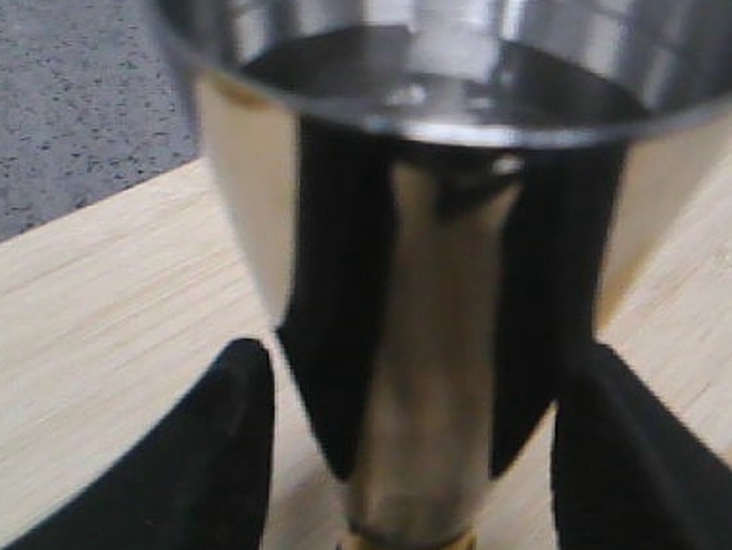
Give the depth of the steel jigger relative to the camera.
Answer:
8.7 cm
Figure out if the end effector must move up or down in its own image frame to point at the steel jigger.
Answer:
Up
What lateral offset separates the steel jigger from the gripper's fingertips?
Answer:
Right: 0.4 cm
